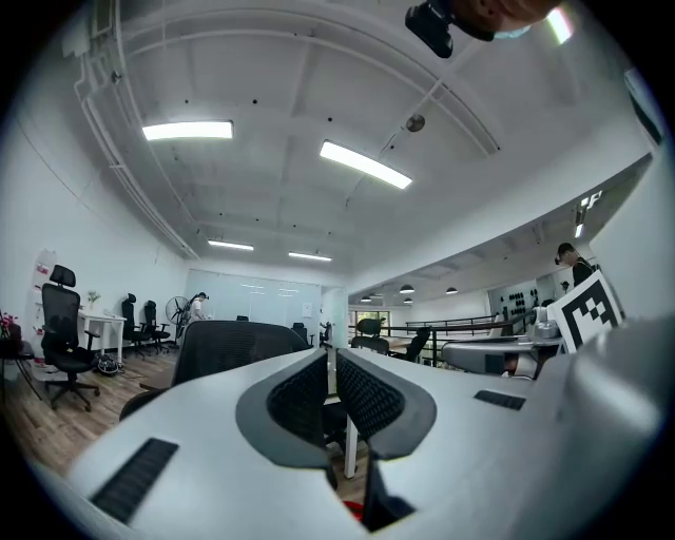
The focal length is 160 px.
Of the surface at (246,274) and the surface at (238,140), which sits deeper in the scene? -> surface at (246,274)
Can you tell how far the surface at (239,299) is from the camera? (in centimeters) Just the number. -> 220
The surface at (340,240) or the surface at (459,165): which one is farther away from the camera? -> surface at (340,240)
